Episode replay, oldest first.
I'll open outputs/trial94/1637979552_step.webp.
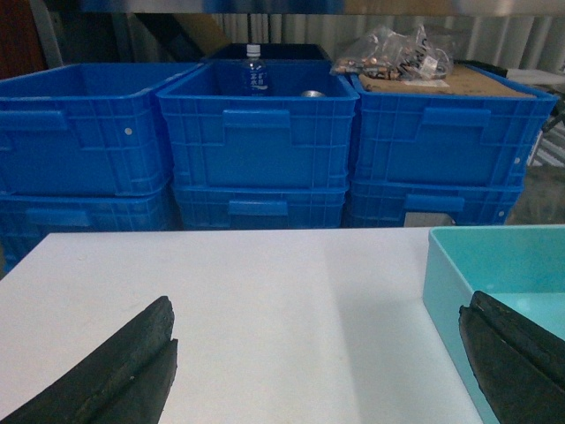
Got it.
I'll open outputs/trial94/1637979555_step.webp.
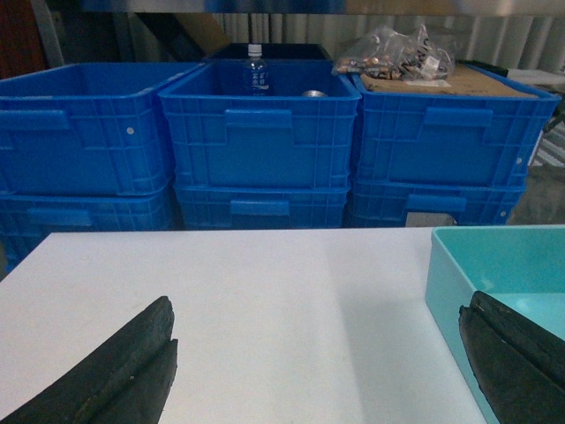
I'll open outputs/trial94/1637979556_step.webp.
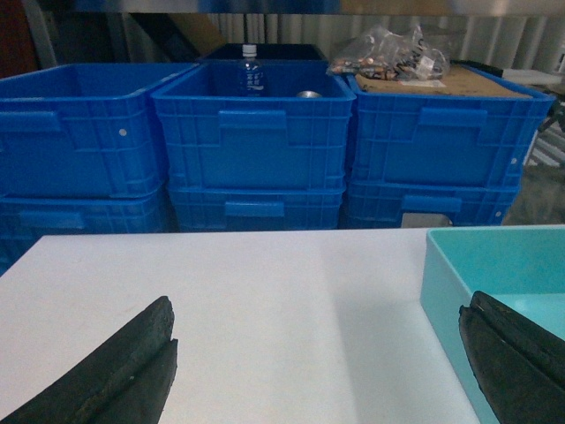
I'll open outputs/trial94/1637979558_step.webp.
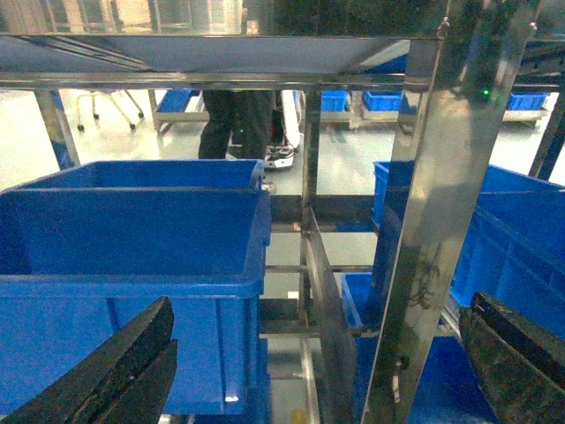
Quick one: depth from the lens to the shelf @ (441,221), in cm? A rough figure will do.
20 cm.
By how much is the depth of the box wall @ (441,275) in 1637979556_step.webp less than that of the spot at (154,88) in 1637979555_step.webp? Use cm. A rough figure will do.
17 cm.
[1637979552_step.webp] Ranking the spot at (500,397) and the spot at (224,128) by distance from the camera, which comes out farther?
The spot at (224,128).
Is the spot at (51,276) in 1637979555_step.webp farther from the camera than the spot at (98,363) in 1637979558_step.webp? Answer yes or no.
Yes.
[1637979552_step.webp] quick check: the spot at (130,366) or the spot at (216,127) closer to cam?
The spot at (130,366).
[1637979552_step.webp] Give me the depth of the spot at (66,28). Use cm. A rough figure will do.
91 cm.
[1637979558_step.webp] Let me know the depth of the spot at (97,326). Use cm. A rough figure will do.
33 cm.
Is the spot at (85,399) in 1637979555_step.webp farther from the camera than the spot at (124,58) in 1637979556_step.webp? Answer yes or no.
No.
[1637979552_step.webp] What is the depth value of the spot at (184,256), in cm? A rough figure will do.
54 cm.
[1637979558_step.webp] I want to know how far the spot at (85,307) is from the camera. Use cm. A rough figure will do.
33 cm.
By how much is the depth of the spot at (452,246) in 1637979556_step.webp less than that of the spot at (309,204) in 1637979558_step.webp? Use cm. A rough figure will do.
58 cm.
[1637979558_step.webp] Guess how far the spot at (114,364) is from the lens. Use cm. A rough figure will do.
7 cm.
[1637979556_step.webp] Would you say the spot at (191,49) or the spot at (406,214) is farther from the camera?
The spot at (191,49).
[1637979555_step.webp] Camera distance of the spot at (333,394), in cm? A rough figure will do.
34 cm.
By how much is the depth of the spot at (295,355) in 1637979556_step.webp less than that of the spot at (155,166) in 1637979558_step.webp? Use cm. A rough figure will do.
58 cm.
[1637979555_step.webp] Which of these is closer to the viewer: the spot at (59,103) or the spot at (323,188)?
The spot at (59,103).
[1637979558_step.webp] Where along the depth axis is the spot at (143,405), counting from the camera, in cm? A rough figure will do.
8 cm.
